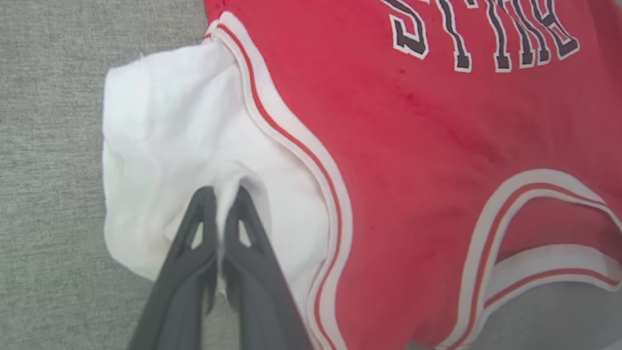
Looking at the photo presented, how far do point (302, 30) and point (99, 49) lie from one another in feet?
0.320

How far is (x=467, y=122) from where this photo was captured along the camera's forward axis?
0.727ft

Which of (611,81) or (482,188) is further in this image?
(611,81)

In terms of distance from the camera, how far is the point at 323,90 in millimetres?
189

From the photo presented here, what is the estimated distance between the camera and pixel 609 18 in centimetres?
32.3

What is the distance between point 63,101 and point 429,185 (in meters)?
0.171

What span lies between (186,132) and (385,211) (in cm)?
9.4

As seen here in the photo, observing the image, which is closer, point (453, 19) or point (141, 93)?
point (141, 93)

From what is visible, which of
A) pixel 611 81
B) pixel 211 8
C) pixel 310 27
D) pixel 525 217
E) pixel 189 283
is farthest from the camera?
pixel 611 81

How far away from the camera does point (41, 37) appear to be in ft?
0.449

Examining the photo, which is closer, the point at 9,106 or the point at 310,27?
the point at 9,106

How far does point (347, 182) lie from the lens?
176 millimetres

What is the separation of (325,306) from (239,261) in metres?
0.095

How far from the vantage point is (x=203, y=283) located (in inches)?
2.92

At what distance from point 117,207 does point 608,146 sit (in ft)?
1.003

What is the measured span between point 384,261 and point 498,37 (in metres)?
0.168

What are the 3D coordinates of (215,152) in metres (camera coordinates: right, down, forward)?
(-0.040, -0.009, 0.154)

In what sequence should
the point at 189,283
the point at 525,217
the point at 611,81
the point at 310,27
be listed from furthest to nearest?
1. the point at 611,81
2. the point at 525,217
3. the point at 310,27
4. the point at 189,283

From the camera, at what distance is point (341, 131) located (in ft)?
0.613

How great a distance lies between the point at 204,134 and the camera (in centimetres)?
15.3

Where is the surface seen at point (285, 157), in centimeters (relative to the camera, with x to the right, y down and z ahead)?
(-1.2, -0.8, 17.0)

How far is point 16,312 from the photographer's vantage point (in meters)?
0.118

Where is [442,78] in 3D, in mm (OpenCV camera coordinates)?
(70, -52, 222)
